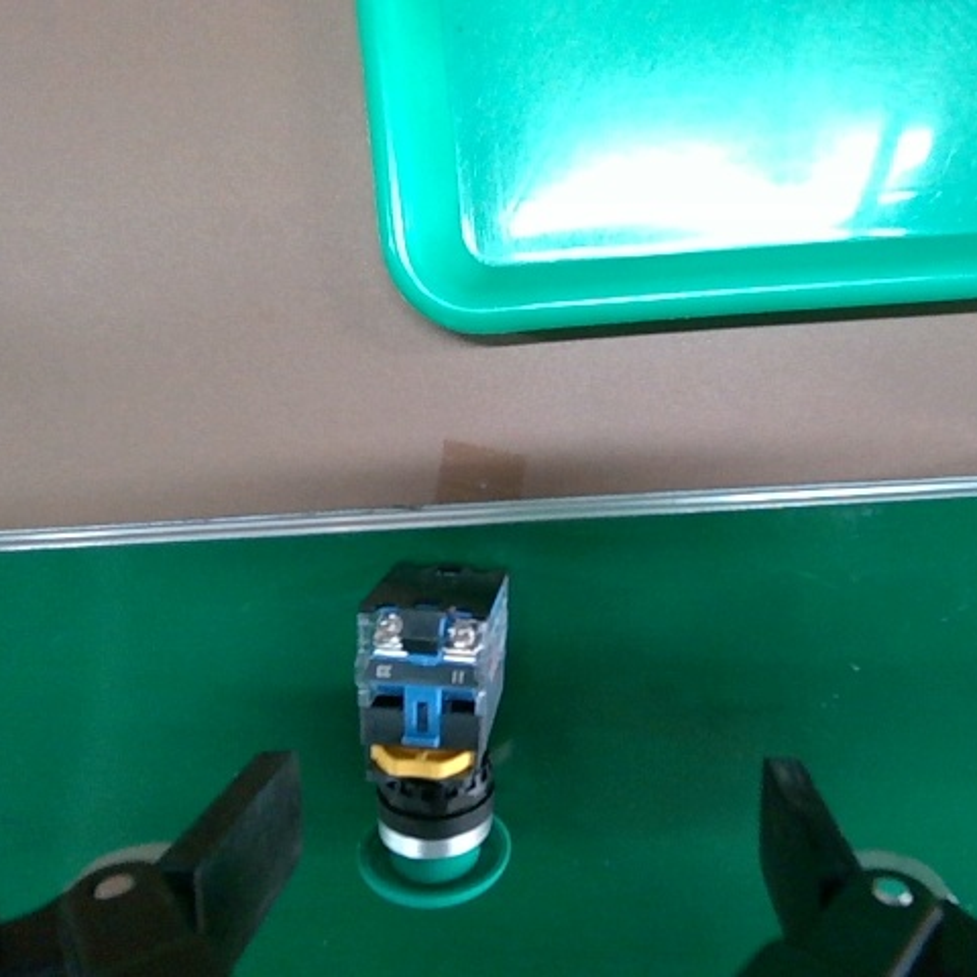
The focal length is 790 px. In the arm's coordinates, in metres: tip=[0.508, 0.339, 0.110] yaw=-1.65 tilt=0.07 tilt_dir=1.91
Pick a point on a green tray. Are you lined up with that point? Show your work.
Green tray: pixel (595, 161)
Where the gripper would land: (558, 691)
Error right in the image ≈ 0.009 m
Error up in the image ≈ 0.151 m
Image right, in the arm's axes = (cos(yaw), sin(yaw)) = (cos(-1.65), sin(-1.65)) = (-0.079, -0.997)
Image up, in the arm's axes = (-sin(yaw), cos(yaw)) = (0.997, -0.079)
Move = error right · image right + error up · image up = 0.009 · (-0.079, -0.997) + 0.151 · (0.997, -0.079) = (0.150, -0.021) m
Goal = tip + move = (0.508, 0.339) + (0.150, -0.021) = (0.658, 0.318) m
Length of the move = √(0.150² + (-0.021)²) = 0.151 m
Lined up (within 0.02 m)? 0.151 ≥ 0.02, so no
